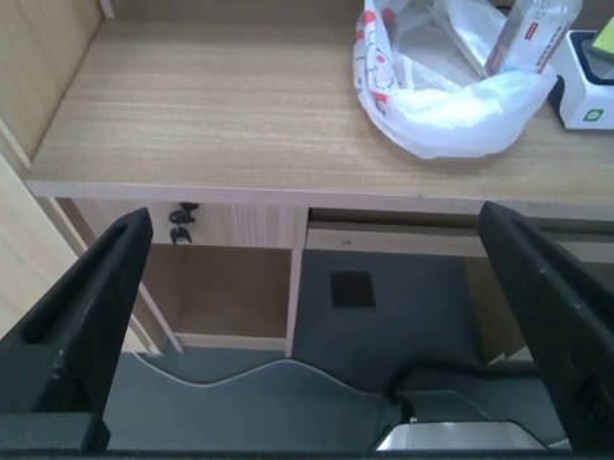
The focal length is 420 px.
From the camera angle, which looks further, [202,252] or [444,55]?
[202,252]

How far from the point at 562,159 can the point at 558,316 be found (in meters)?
0.50

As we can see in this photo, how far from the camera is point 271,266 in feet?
3.53

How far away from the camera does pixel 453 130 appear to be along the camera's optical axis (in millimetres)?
456

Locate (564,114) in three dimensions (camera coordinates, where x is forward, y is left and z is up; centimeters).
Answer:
(54.5, -31.1, 14.0)

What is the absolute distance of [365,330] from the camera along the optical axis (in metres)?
1.14

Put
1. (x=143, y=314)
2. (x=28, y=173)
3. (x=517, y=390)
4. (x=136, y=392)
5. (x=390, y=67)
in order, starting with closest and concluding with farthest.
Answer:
1. (x=28, y=173)
2. (x=390, y=67)
3. (x=143, y=314)
4. (x=136, y=392)
5. (x=517, y=390)

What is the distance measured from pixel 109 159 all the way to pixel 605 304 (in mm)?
476

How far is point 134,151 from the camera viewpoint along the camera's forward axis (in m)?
0.47

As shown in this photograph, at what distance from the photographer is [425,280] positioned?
1237 mm

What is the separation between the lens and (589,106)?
0.52 m

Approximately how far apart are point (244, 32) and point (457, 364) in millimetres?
923

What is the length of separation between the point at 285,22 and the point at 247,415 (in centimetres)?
83.5

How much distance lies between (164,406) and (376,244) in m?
0.71

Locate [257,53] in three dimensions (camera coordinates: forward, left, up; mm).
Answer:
(597, 71, 247)

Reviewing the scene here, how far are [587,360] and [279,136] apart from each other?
0.45 m

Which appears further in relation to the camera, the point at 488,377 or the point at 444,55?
the point at 488,377

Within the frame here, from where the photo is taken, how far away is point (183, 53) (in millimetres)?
584

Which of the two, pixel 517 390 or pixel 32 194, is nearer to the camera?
pixel 32 194

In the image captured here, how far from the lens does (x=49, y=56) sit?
48.9cm

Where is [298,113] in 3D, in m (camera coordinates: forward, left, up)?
(0.531, 0.012, 0.144)

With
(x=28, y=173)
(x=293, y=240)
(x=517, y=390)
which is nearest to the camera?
(x=28, y=173)

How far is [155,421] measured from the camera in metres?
0.96
